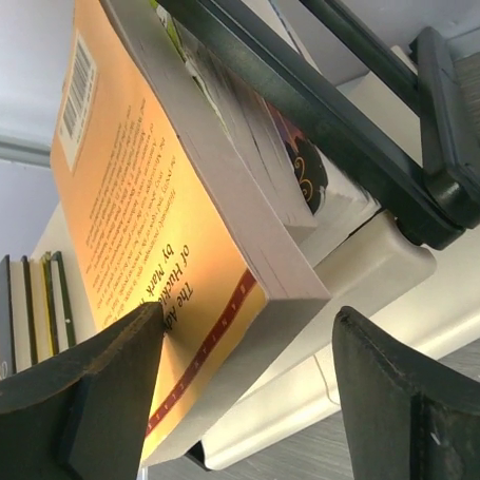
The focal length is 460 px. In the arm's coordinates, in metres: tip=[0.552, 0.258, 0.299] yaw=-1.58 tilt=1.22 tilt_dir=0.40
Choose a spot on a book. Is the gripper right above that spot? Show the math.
Book: at (180, 240)
Going straight down, the gripper lands at: (245, 313)
Offset right in the picture ≈ -0.003 m
Offset up in the picture ≈ 0.022 m
Picture right, in the arm's axes = (cos(yaw), sin(yaw)) = (cos(-1.58), sin(-1.58)) = (-0.009, -1.000)
Picture up, in the arm's axes = (-sin(yaw), cos(yaw)) = (1.000, -0.009)
Move = offset right × picture right + offset up × picture up = -0.003 × (-0.009, -1.000) + 0.022 × (1.000, -0.009) = (0.022, 0.003) m
New position = tip + move = (0.552, 0.258) + (0.022, 0.003) = (0.574, 0.261) m
Distance to move = √(0.022² + 0.003²) = 0.022 m
Lined up (within 0.02 m)? 0.022 ≥ 0.02, so no
